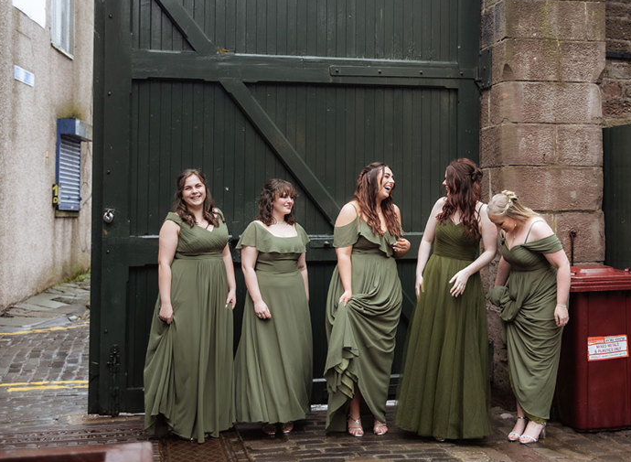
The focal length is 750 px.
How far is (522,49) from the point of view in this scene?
6.03m

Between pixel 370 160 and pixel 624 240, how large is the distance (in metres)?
2.15

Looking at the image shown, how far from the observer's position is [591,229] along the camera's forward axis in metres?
6.15

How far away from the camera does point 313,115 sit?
20.2 feet

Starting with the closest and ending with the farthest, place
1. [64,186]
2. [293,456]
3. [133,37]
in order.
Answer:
1. [293,456]
2. [133,37]
3. [64,186]

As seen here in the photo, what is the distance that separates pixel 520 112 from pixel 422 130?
82cm

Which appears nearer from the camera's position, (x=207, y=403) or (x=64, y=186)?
(x=207, y=403)

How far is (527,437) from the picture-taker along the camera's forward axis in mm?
5240

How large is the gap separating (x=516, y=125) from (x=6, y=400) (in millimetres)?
4749

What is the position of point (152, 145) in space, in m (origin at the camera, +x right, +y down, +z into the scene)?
(-1.27, -0.67, 5.87)

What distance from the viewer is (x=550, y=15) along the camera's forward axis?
6080mm

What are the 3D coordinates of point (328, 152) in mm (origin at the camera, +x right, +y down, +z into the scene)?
(109, -648, 6199)

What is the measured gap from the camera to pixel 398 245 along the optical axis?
5.50m

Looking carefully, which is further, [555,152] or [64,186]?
[64,186]

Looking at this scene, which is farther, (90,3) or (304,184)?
(90,3)

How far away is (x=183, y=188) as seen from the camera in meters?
5.35

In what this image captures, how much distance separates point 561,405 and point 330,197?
242 cm

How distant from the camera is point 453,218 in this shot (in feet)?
17.6

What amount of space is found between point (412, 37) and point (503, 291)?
7.61ft

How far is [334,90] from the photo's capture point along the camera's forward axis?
6194 millimetres

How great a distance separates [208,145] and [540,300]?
278cm

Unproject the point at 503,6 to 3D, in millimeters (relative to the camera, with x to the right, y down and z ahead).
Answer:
(1506, -1796, 6023)

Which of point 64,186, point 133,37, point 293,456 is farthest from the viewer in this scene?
point 64,186
